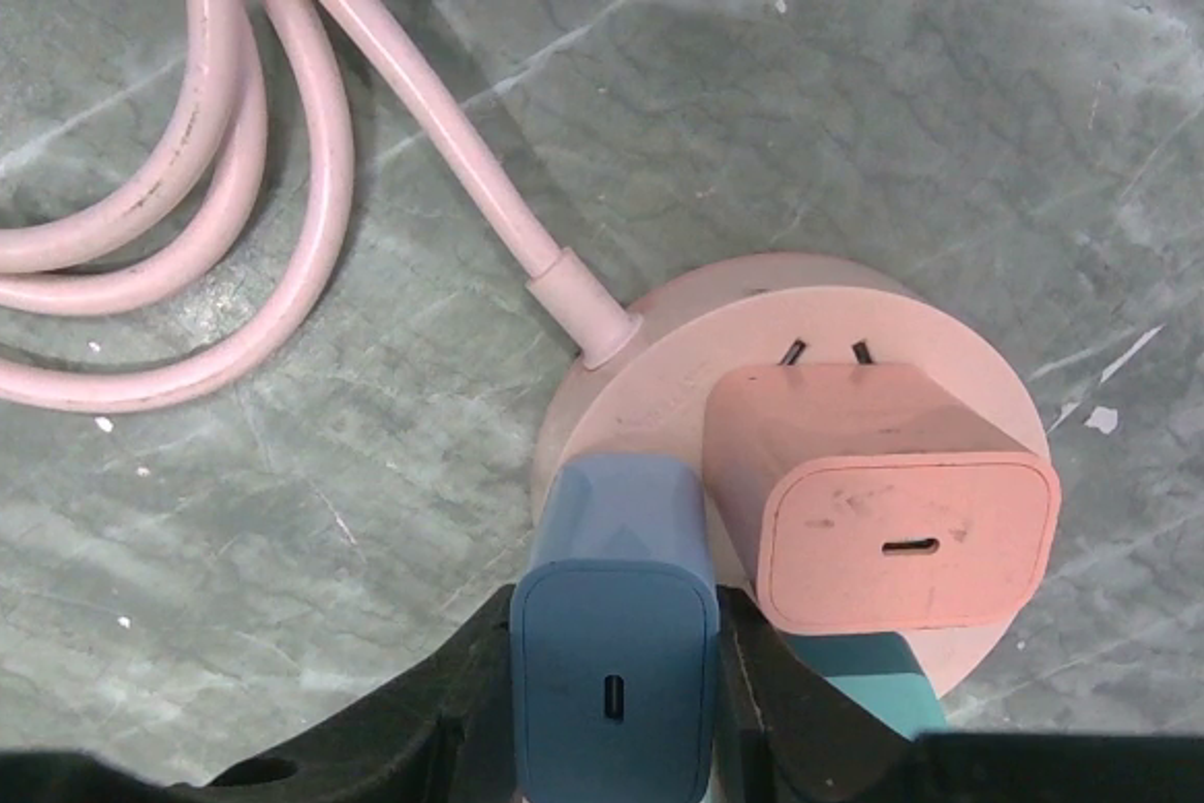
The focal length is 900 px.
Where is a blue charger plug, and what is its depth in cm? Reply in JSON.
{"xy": [614, 651], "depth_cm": 11.8}
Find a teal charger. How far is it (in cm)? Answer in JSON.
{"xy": [866, 669], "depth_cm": 14.1}
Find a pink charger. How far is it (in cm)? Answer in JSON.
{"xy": [897, 519], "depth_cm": 12.5}
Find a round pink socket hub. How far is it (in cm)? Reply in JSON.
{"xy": [659, 351], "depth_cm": 15.1}
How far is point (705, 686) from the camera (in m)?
0.12
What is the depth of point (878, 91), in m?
0.17
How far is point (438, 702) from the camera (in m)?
0.09
